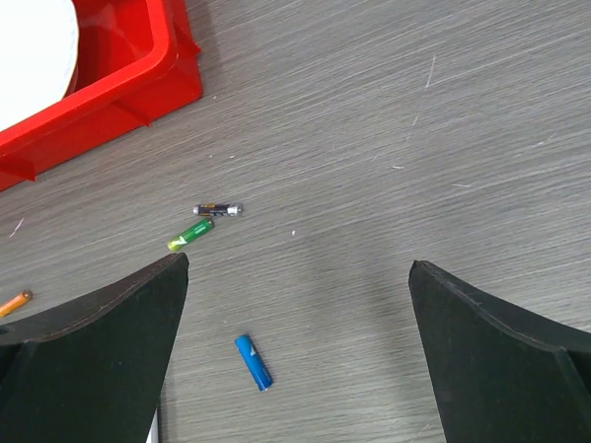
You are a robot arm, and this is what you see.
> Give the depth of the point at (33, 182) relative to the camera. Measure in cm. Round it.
41 cm
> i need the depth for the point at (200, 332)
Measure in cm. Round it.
32 cm
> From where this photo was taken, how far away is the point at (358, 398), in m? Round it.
0.27 m
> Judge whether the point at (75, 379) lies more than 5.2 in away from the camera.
no
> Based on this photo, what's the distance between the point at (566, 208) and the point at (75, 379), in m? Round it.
0.29 m
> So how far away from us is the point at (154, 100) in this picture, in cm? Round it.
34 cm
